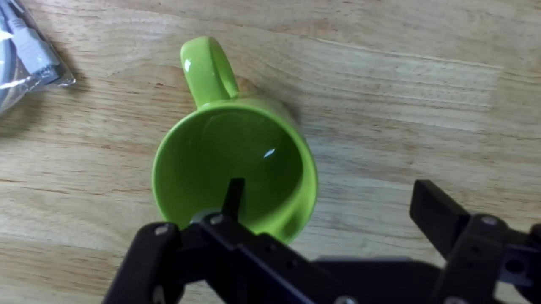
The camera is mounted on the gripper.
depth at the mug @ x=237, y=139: 24.4 centimetres.
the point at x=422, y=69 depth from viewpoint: 23.4 centimetres.
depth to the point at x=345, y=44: 23.0 centimetres.
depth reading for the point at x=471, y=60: 23.2 centimetres.
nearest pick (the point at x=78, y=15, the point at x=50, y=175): The point at x=78, y=15.
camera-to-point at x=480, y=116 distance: 24.4 centimetres.
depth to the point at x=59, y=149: 25.3 centimetres.
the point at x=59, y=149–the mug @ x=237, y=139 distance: 14.7 centimetres.
